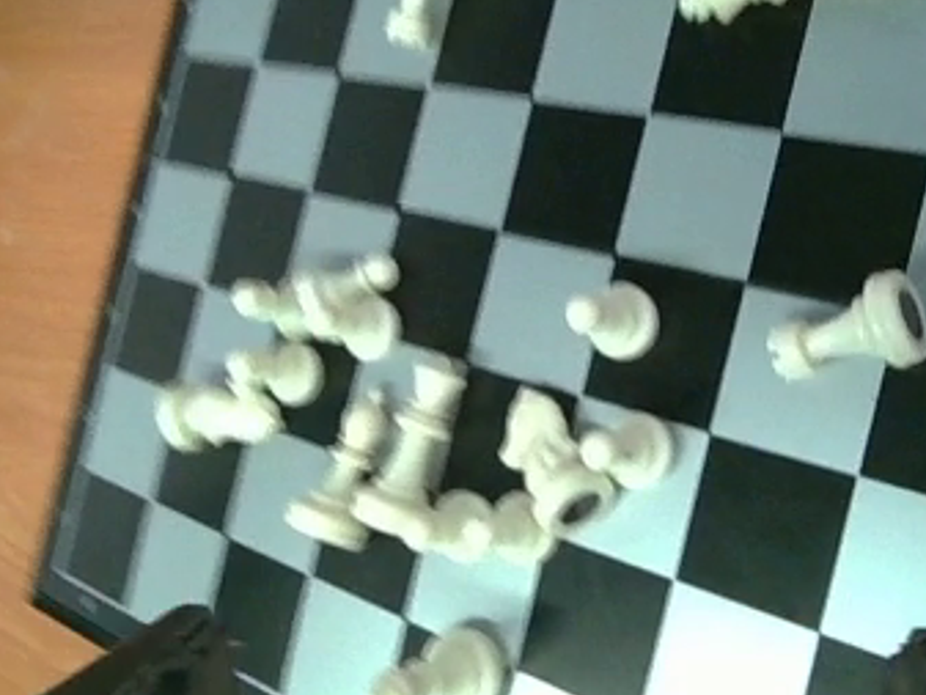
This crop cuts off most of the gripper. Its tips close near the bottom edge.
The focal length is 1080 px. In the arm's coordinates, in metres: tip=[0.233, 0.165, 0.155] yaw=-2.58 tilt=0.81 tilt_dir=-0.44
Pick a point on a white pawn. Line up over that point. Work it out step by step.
White pawn: at (880, 328)
Where the gripper would land: (907, 566)
Offset right in the image ≈ 0.002 m
Offset up in the image ≈ 0.044 m
Image right, in the arm's axes = (cos(yaw), sin(yaw)) = (cos(-2.58), sin(-2.58)) = (-0.846, -0.533)
Image up, in the arm's axes = (-sin(yaw), cos(yaw)) = (0.533, -0.846)
Move = offset right * image right + offset up * image up = 0.002 * (-0.846, -0.533) + 0.044 * (0.533, -0.846) = (0.022, -0.038) m
New position = tip + move = (0.233, 0.165) + (0.022, -0.038) = (0.255, 0.127) m
Length of the move = sqrt(0.022^2 + (-0.038)^2) = 0.044 m
Lined up before moving (within 0.02 m)? 0.044 >= 0.02, so no
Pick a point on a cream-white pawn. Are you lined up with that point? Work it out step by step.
Cream-white pawn: at (454, 679)
Where the gripper would land: (907, 566)
Offset right in the image ≈ -0.096 m
Offset up in the image ≈ -0.027 m
Image right, in the arm's axes = (cos(yaw), sin(yaw)) = (cos(-2.58), sin(-2.58)) = (-0.846, -0.533)
Image up, in the arm's axes = (-sin(yaw), cos(yaw)) = (0.533, -0.846)
Move = offset right * image right + offset up * image up = -0.096 * (-0.846, -0.533) + (-0.027) * (0.533, -0.846) = (0.067, 0.074) m
New position = tip + move = (0.233, 0.165) + (0.067, 0.074) = (0.300, 0.239) m
Length of the move = sqrt(0.067^2 + 0.074^2) = 0.100 m
Lined up (within 0.02 m)? 0.100 >= 0.02, so no
